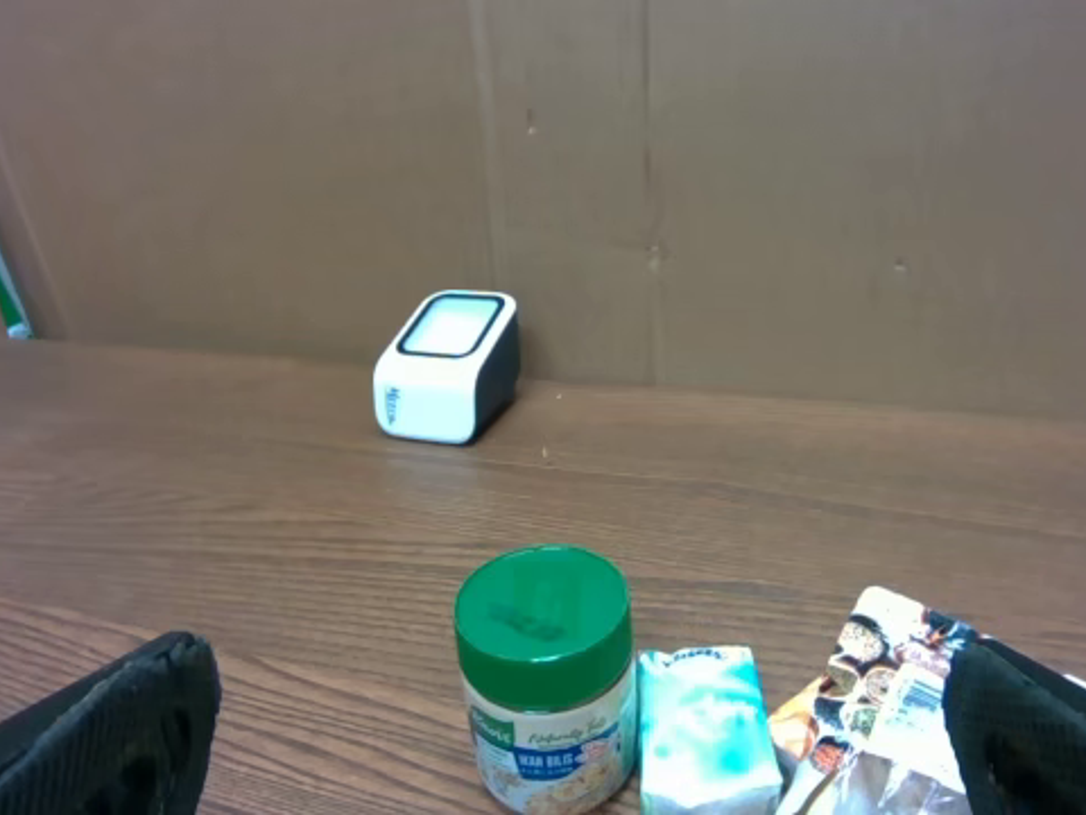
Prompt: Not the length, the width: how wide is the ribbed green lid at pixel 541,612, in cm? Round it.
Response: 6 cm

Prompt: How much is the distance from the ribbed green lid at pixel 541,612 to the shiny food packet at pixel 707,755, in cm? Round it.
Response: 8 cm

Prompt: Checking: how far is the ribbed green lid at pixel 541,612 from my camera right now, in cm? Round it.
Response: 26 cm

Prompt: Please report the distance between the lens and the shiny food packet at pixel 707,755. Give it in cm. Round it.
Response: 27 cm

